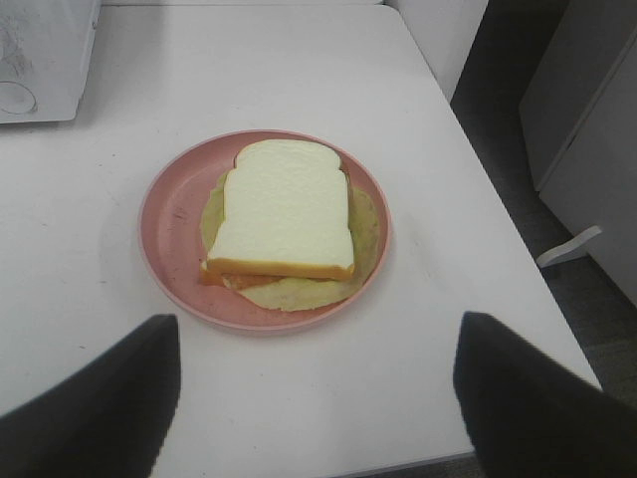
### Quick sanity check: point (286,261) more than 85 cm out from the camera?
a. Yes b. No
b

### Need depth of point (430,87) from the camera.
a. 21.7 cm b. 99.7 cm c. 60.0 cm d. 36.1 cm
c

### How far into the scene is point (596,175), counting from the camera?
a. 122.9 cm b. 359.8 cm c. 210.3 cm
a

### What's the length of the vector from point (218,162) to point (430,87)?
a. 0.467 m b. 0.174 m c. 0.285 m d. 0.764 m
c

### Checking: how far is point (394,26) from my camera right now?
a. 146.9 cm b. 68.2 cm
b

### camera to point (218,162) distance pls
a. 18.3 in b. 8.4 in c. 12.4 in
a

